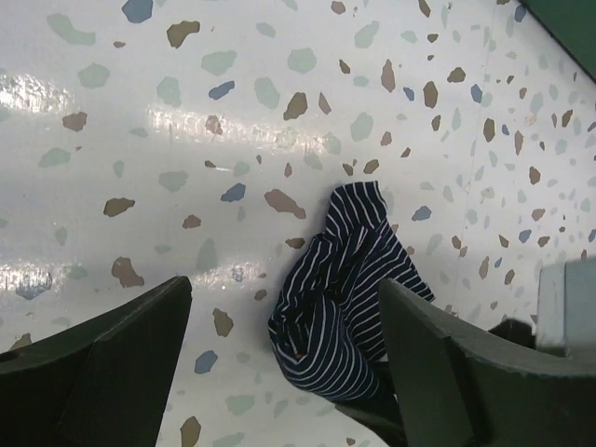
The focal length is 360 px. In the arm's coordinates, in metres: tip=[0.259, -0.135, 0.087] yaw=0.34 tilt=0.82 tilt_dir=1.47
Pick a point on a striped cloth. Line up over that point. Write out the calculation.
Striped cloth: pixel (326, 334)
Going straight down, the gripper lands at: (234, 252)
Offset right in the picture: about 0.044 m
Offset up in the picture: about -0.044 m
Picture right, in the arm's axes = (cos(yaw), sin(yaw)) = (cos(0.34), sin(0.34)) = (0.943, 0.333)
Picture up, in the arm's axes = (-sin(yaw), cos(yaw)) = (-0.333, 0.943)
Move = offset right * picture right + offset up * picture up = 0.044 * (0.943, 0.333) + (-0.044) * (-0.333, 0.943) = (0.056, -0.027) m
New position = tip + move = (0.259, -0.135) + (0.056, -0.027) = (0.315, -0.162) m
Distance to move = sqrt(0.056^2 + (-0.027)^2) = 0.062 m
Lined up to begin with (within 0.02 m)? 0.062 >= 0.02, so no
